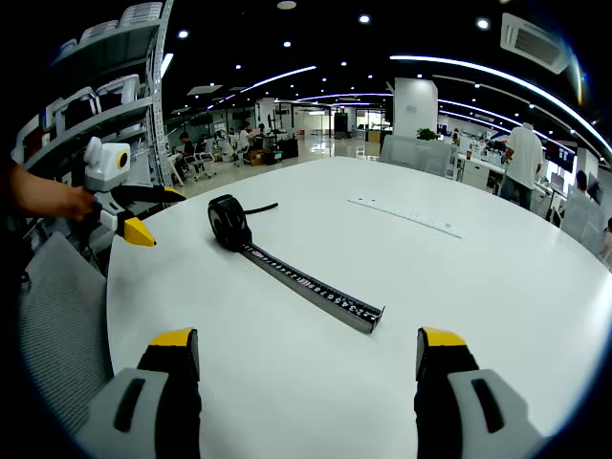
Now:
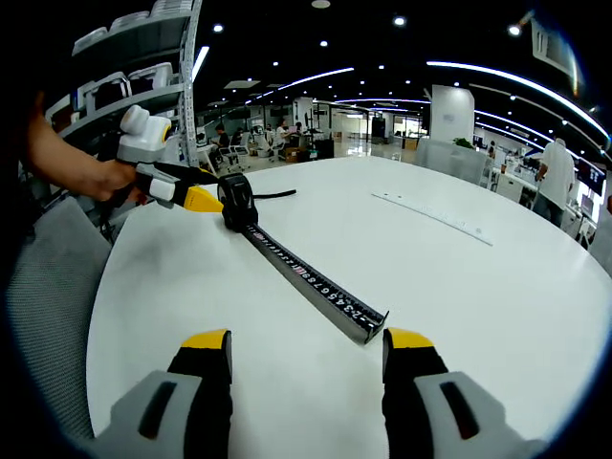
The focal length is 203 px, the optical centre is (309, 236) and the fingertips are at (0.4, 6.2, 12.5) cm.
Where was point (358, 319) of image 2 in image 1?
[362, 315]
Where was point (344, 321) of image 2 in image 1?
[351, 319]
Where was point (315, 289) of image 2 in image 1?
[322, 296]
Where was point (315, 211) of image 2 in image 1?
[299, 223]
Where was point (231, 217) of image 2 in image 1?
[227, 238]
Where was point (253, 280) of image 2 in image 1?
[258, 294]
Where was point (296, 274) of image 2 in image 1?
[303, 286]
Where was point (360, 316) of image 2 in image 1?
[362, 312]
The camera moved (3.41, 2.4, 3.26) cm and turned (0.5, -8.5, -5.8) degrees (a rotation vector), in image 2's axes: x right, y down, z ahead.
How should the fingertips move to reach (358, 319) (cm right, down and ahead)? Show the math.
In image 1: (362, 315)
Lens distortion: small
With the camera's turn undone = (362, 315) rotated by (-0.5, 8.5, 5.8) degrees = (387, 328)
Parallax in x = 387 - 358 = 29 px
Pixels from centre = 387 - 309 = 78 px
Depth = (focal length × move right - pixels from centre × move ahead) / parallax = (203 × 3.41 - 78 × 3.26) / 29 = (692.23 - 254.28) / 29 = 437.95 / 29 = 15.1 cm
Right of the camera ≈ 3.9 cm
Down from the camera ≈ 6.7 cm
Offset = (right, down, depth) - fingertips = (3.9, 6.7, 15.1) - (0.4, 6.2, 12.5) = (3.5, 0.5, 2.6) cm
If I closed now, would that point be between the fingertips? no
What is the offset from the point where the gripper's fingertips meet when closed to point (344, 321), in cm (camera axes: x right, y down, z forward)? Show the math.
In image 1: (351, 319)
Lens distortion: small
With the camera's turn undone = (351, 319) rotated by (-0.5, 8.5, 5.8) degrees = (375, 330)
Parallax in x = 375 - 344 = 31 px
Pixels from centre = 375 - 309 = 66 px
Depth = (focal length × move right - pixels from centre × move ahead) / parallax = (203 × 3.41 - 66 × 3.26) / 31 = (692.23 - 215.16) / 31 = 477.07 / 31 = 15.4 cm
Right of the camera ≈ 2.9 cm
Down from the camera ≈ 7.0 cm
Offset = (right, down, depth) - fingertips = (2.9, 7.0, 15.4) - (0.4, 6.2, 12.5) = (2.5, 0.8, 2.9) cm
If I closed now, would that point be between the fingertips? no
